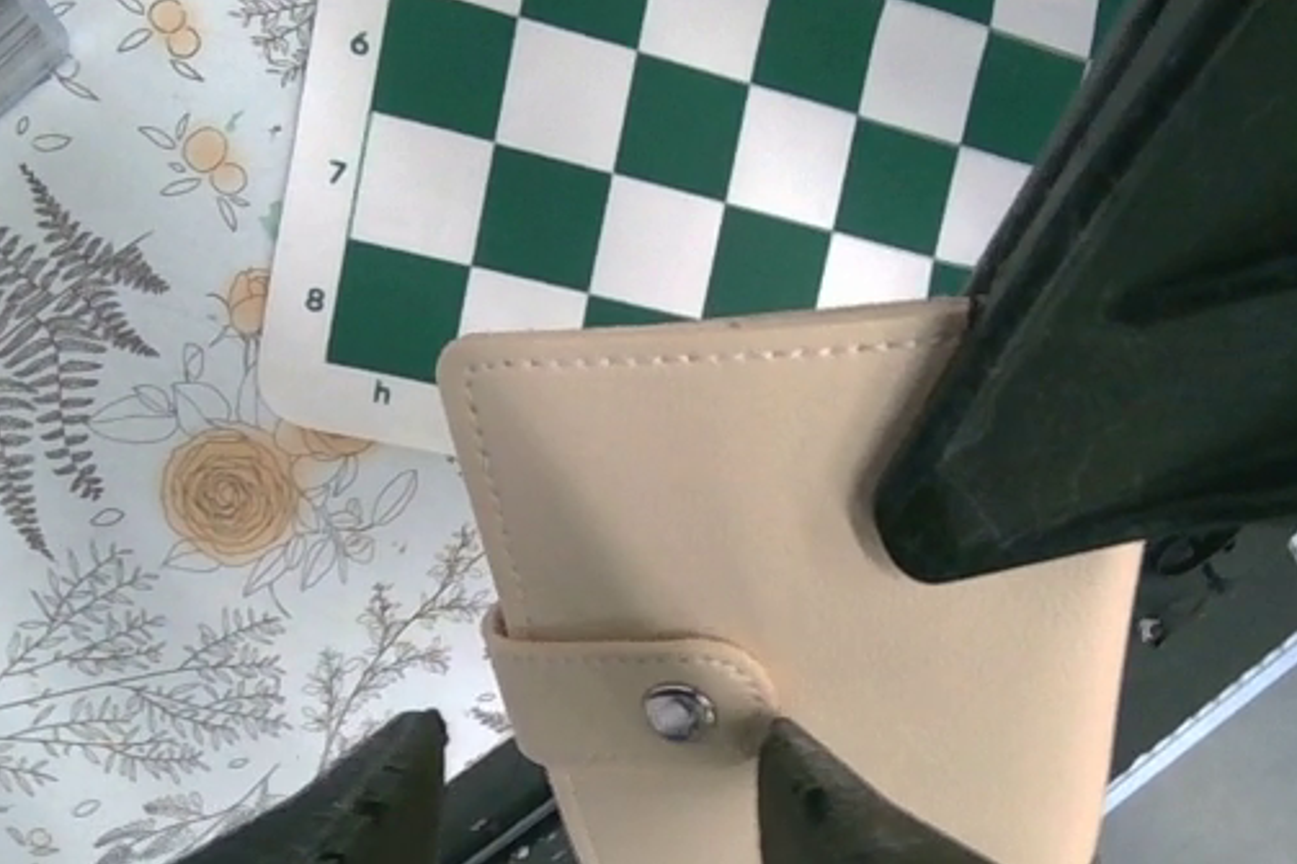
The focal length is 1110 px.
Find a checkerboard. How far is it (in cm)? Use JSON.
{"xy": [671, 140], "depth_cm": 34.3}
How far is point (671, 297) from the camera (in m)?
0.350
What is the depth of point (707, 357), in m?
0.119
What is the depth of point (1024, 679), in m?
0.132
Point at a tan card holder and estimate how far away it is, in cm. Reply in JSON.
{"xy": [671, 450], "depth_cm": 12.5}
